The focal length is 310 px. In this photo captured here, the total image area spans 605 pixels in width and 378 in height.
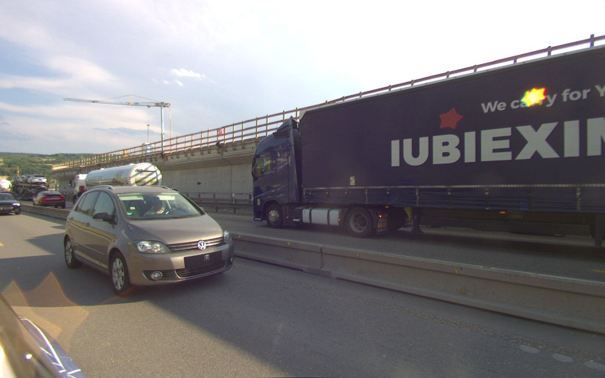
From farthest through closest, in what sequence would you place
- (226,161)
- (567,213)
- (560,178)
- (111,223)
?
(226,161), (567,213), (560,178), (111,223)

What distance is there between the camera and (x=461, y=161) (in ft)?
24.3

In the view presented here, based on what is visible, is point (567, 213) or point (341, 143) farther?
point (341, 143)

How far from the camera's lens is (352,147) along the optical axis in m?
9.35

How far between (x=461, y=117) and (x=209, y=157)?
22025 mm

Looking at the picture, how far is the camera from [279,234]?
10472 mm

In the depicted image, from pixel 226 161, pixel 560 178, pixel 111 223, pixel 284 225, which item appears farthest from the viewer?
pixel 226 161

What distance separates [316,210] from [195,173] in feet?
71.6

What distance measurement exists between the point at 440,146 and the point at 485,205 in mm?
1685

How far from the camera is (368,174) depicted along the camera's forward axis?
354 inches

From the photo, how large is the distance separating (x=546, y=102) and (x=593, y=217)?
2.45 metres

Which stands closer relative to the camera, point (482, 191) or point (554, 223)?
point (482, 191)

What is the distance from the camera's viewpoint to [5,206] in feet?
68.0

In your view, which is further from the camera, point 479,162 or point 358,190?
point 358,190

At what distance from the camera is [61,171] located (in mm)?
59569

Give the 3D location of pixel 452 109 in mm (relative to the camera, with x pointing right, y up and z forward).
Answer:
(3757, 1844, 7622)

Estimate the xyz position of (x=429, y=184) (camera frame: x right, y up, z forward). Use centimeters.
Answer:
(330, 8, 787)

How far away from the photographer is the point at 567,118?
6.17m

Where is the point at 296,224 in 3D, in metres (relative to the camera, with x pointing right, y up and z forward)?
(-0.05, -1.24, 10.97)

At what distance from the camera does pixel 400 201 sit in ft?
27.4

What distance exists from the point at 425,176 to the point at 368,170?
1.61 meters

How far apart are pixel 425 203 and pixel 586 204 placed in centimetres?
300

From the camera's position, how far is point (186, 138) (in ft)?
94.3
